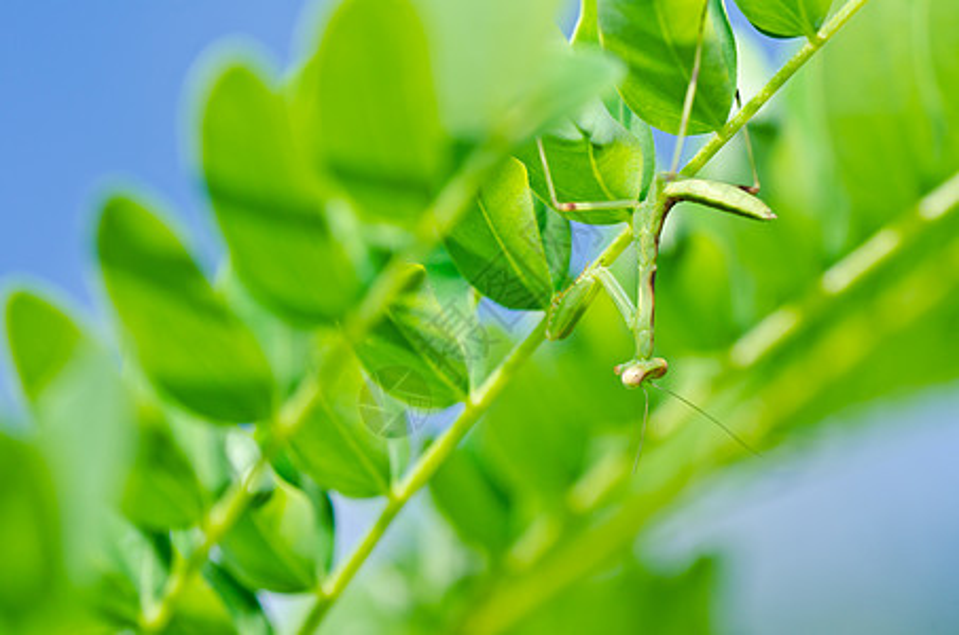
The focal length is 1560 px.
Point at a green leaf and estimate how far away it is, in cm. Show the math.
Location: (272, 202)
Endpoints: (221, 73), (318, 320)
Apparent size = √((318 − 221)² + (320 − 73)²) = 265 px
Actual size ≈ 2.7 cm
Distance from the camera = focal length × actual size ÷ apparent size = 1560 × 2.7 ÷ 265 = 15.9 cm
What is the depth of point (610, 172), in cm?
18.3
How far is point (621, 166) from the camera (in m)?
0.183
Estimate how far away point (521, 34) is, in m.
0.146
